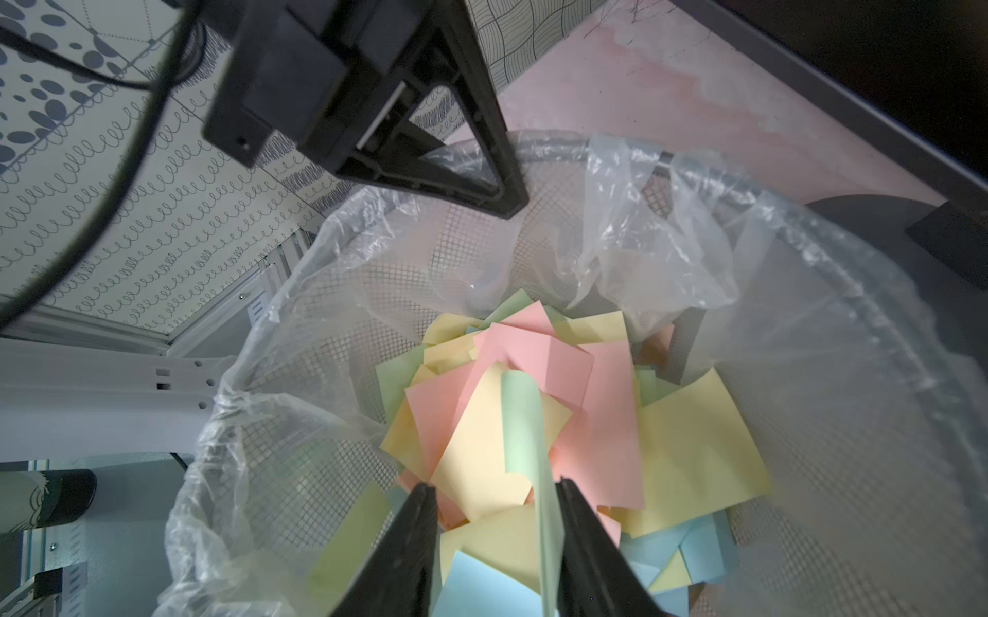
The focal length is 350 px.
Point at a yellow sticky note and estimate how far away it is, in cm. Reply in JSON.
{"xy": [444, 356], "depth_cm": 23.4}
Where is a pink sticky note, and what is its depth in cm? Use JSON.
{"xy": [595, 455], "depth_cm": 18.5}
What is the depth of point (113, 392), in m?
0.214
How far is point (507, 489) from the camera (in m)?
0.198
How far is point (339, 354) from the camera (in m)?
0.182
